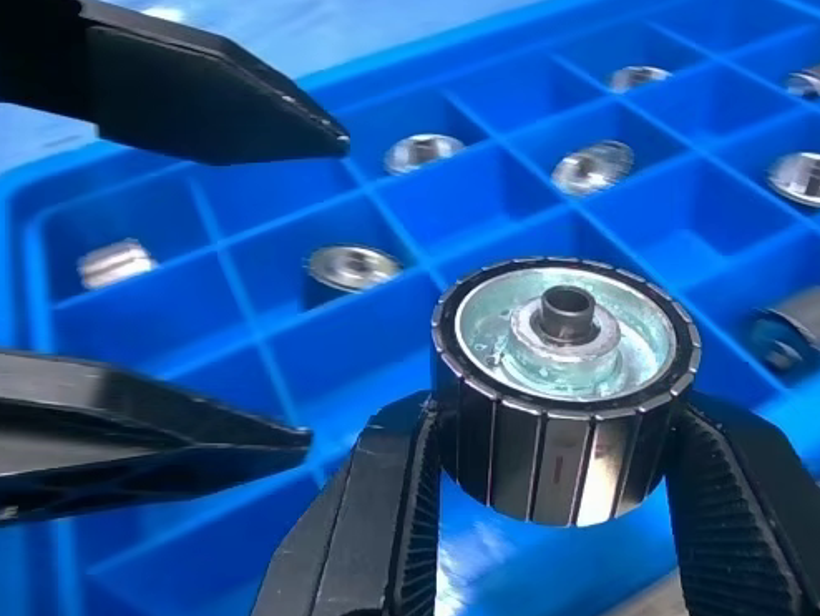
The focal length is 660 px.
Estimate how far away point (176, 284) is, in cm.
20.3
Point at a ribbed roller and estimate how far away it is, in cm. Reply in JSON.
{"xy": [566, 359], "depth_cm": 8.5}
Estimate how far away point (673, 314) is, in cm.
9.4
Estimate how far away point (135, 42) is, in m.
0.121
